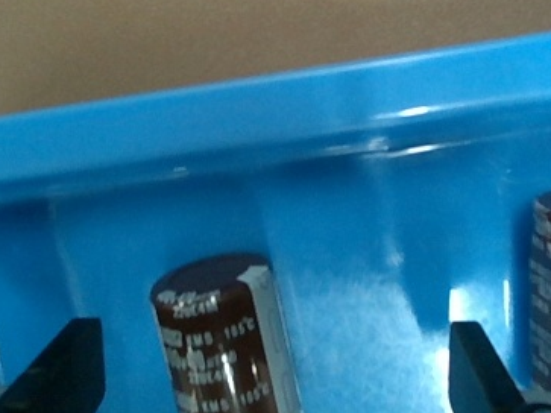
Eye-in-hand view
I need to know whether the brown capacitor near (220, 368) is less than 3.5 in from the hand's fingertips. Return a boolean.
true
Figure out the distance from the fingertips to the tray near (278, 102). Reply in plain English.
Measured from the fingertips, the tray near (278, 102) is 81 mm away.
